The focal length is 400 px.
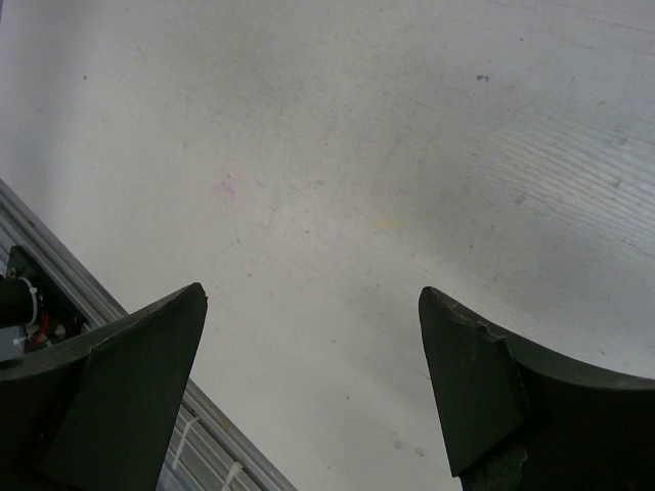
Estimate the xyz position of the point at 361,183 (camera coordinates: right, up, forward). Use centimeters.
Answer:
(2.4, 4.9, 28.8)

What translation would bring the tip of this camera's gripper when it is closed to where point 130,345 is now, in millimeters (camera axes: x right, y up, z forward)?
(-40, -6, -55)

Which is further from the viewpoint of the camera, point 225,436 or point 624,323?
point 225,436

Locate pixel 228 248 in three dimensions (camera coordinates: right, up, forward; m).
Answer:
(-0.089, 0.003, 0.360)

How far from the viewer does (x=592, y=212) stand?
216 millimetres

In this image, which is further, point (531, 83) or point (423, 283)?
point (423, 283)

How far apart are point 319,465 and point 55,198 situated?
1.551 ft

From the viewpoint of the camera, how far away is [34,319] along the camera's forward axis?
53.1 centimetres

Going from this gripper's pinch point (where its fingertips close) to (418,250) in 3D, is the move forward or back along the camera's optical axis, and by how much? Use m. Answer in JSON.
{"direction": "forward", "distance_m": 0.119}

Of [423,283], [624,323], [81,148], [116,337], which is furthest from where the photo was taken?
[81,148]

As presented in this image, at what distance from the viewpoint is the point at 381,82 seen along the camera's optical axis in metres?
0.276

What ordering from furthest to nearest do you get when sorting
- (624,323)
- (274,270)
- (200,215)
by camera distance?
(200,215) > (274,270) > (624,323)

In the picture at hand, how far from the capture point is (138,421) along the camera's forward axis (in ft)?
0.323

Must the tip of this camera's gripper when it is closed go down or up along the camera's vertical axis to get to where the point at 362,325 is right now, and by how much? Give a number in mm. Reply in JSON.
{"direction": "down", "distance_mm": 38}

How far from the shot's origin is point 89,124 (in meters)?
0.471

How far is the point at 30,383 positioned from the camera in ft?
0.207

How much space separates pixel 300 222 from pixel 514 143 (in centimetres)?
16.1

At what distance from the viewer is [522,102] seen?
0.757ft

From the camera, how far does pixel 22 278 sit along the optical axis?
0.534m

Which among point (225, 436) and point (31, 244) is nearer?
point (225, 436)

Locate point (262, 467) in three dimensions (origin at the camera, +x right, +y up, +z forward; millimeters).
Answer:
(-58, -193, 355)

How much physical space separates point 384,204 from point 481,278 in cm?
8.1

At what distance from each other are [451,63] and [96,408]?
259 mm

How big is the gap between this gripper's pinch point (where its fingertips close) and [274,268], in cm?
18.8

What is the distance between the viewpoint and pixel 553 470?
6.6 centimetres

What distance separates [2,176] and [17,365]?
0.703 m

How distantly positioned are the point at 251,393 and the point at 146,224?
8.21 inches
